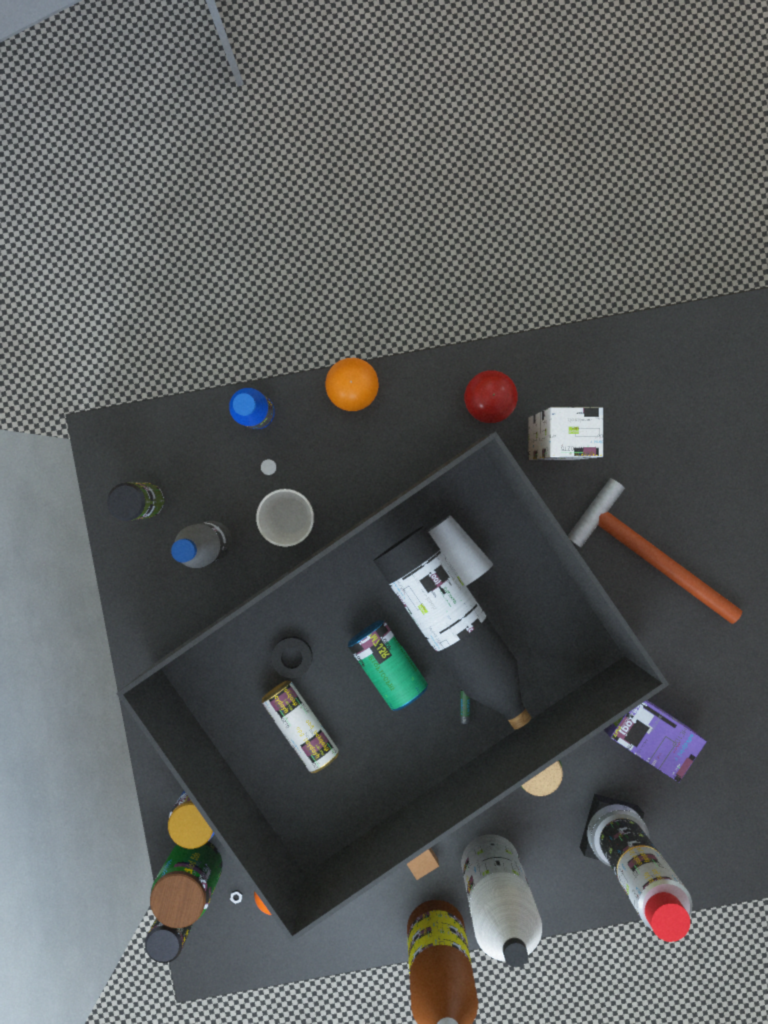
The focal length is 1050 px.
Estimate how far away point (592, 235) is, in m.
2.249
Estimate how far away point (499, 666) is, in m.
1.446
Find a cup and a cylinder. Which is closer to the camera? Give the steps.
Cup: pixel (460, 550), depth ≈ 150.7 cm
Cylinder: pixel (667, 916), depth ≈ 123.6 cm
Depths: 123.6 < 150.7
Closer: cylinder
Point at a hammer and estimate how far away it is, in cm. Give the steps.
Location: (646, 550)
Edges: (588, 507), (738, 618)
Size in the image = √((738 − 588)² + (618 − 507)²) = 187 px
Actual size ≈ 27.9 cm
Distance from the camera = focal length × actual size ÷ size in the image = 1050 × 27.9 ÷ 187 = 156.7 cm
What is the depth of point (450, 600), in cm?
144.2
